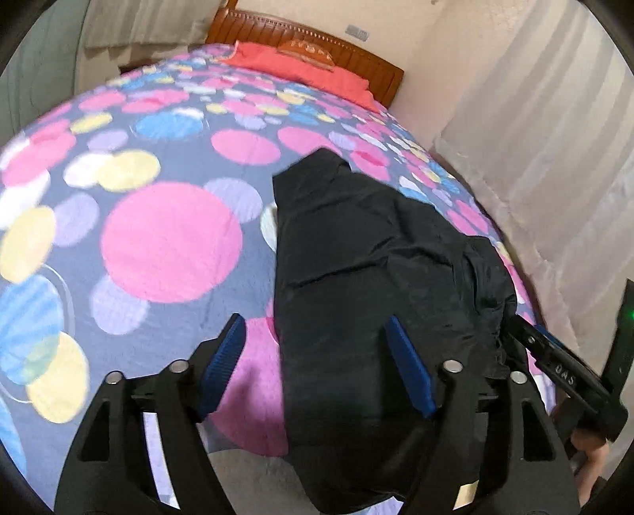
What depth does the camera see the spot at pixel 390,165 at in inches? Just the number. 25.2
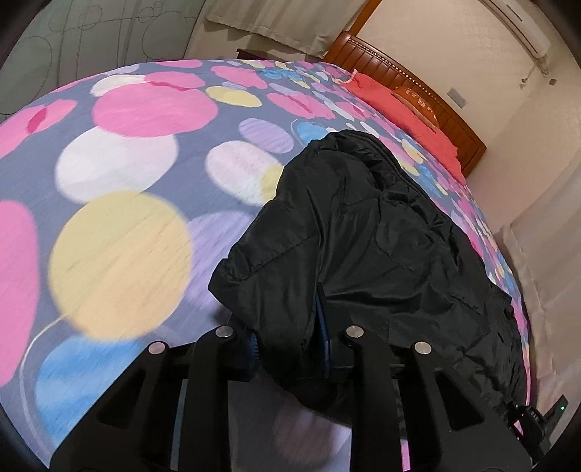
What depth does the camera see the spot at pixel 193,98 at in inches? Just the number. 9.9
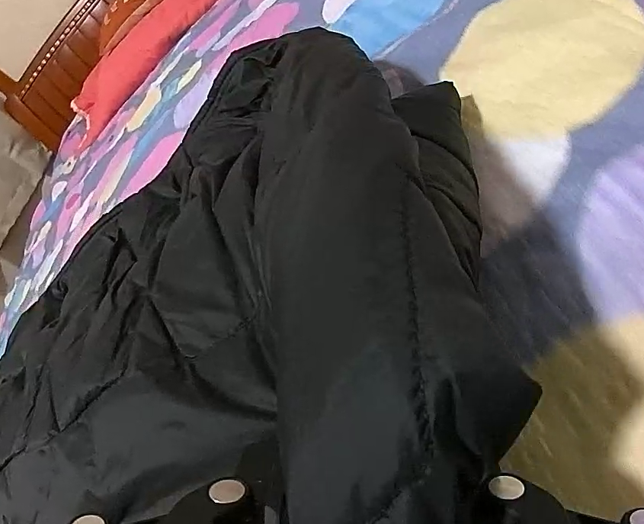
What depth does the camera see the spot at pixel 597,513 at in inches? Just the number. 3.4
